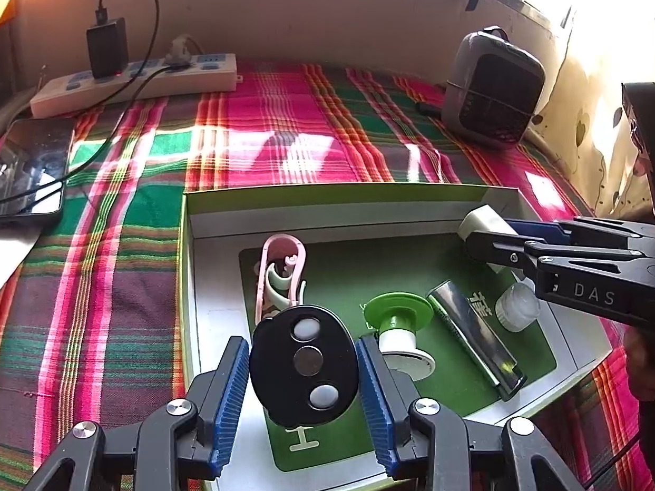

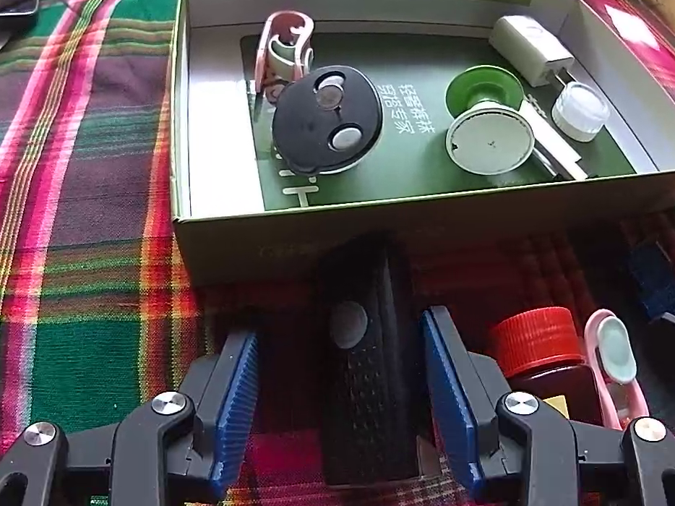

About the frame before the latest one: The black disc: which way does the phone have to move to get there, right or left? Right
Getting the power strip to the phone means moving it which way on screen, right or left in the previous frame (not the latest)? Left
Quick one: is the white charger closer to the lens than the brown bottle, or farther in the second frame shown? Farther
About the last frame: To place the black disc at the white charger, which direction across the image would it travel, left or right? Right
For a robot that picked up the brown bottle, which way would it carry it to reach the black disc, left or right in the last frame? Left
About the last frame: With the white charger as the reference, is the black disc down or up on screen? Down
